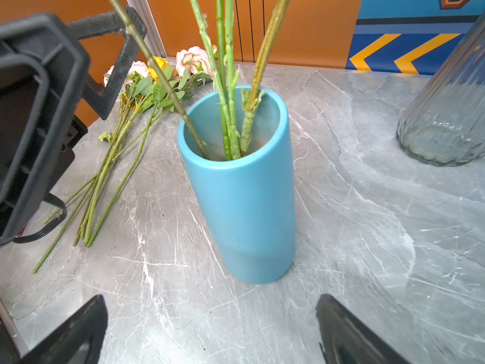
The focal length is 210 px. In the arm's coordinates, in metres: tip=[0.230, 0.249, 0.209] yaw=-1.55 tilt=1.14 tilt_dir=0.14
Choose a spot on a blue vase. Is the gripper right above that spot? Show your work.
Blue vase: pixel (245, 188)
Spot straight below the gripper: (253, 338)
Gap right in the picture ≈ 0.021 m (as if seen from straight overhead; perspective puts the point's pixel left of the landing spot)
Gap up in the picture ≈ 0.058 m
Picture right, in the arm's axes = (cos(yaw), sin(yaw)) = (cos(-1.55), sin(-1.55)) = (0.021, -1.000)
Picture up, in the arm's axes = (-sin(yaw), cos(yaw)) = (1.000, 0.021)
Move = gap right · picture right + gap up · picture up = 0.021 · (0.021, -1.000) + 0.058 · (1.000, 0.021) = (0.058, -0.020) m
Target = tip + move = (0.230, 0.249) + (0.058, -0.020) = (0.288, 0.229) m
Distance to move = √(0.058² + (-0.020)²) = 0.061 m
Lined up (within 0.02 m)? 0.061 ≥ 0.02, so no
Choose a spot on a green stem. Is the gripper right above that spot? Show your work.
Green stem: pixel (78, 207)
Spot straight below the gripper: (253, 338)
Gap right in the picture ≈ -0.332 m
Gap up in the picture ≈ 0.218 m
Picture right, in the arm's axes = (cos(yaw), sin(yaw)) = (cos(-1.55), sin(-1.55)) = (0.021, -1.000)
Picture up, in the arm's axes = (-sin(yaw), cos(yaw)) = (1.000, 0.021)
Move = gap right · picture right + gap up · picture up = -0.332 · (0.021, -1.000) + 0.218 · (1.000, 0.021) = (0.211, 0.337) m
Target = tip + move = (0.230, 0.249) + (0.211, 0.337) = (0.441, 0.586) m
Distance to move = √(0.211² + 0.337²) = 0.398 m
Lined up (within 0.02 m)? 0.398 ≥ 0.02, so no
